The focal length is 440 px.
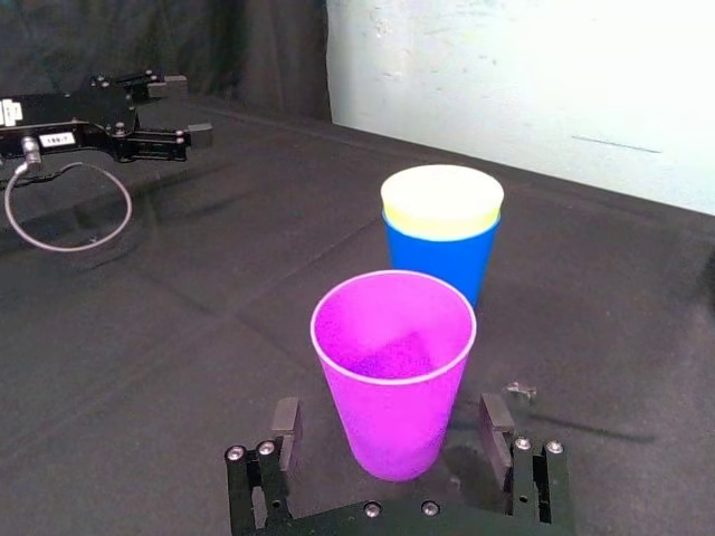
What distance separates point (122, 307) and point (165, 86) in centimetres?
20.6

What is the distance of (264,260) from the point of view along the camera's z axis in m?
0.355

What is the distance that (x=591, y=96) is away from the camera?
620 mm

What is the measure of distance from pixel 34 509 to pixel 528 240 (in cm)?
35.3

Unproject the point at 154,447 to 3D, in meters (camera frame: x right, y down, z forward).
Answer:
(-0.105, 0.087, 0.221)

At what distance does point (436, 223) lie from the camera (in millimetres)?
210

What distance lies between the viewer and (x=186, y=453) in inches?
8.55

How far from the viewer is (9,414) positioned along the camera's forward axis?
0.793 ft

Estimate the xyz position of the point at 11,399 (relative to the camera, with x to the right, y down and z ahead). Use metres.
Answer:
(-0.201, 0.071, 0.250)

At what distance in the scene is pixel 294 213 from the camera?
1.366ft

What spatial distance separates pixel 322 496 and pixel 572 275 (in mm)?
231

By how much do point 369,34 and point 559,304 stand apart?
0.730 metres

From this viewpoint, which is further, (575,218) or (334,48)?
(334,48)

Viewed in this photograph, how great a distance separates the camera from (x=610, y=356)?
0.834ft

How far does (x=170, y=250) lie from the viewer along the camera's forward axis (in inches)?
14.66

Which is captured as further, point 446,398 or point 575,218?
point 575,218

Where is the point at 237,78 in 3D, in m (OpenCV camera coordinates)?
(-0.238, -0.376, 0.837)

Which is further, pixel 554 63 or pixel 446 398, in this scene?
pixel 554 63

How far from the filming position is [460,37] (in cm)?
71.1

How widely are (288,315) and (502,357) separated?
14.0 centimetres

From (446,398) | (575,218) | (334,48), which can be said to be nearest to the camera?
(446,398)

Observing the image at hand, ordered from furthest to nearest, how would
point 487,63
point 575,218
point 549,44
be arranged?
point 487,63 → point 549,44 → point 575,218

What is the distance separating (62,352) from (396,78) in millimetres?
748
